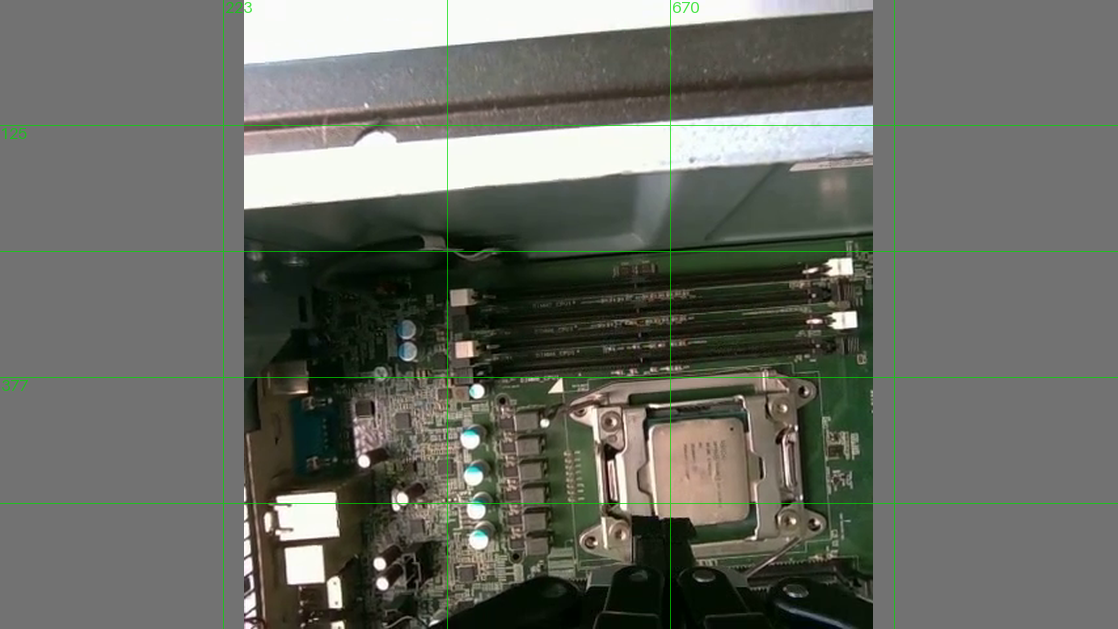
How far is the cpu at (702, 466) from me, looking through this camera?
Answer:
209 millimeters
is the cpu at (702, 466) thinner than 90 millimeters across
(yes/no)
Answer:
Yes
